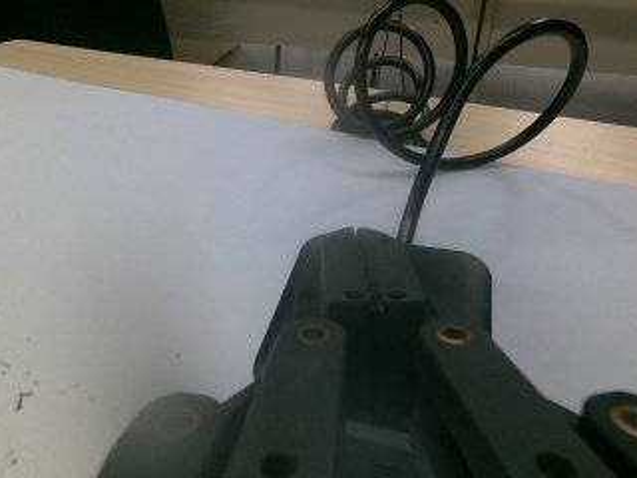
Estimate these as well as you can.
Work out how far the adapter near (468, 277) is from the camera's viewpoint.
4.8 inches.
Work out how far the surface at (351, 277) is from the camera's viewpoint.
3.7 inches.
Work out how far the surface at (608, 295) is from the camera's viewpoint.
7.4 inches.
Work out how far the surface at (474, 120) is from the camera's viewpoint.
12.6 inches.
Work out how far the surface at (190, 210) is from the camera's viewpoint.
9.8 inches.
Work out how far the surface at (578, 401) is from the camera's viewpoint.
6.2 inches.
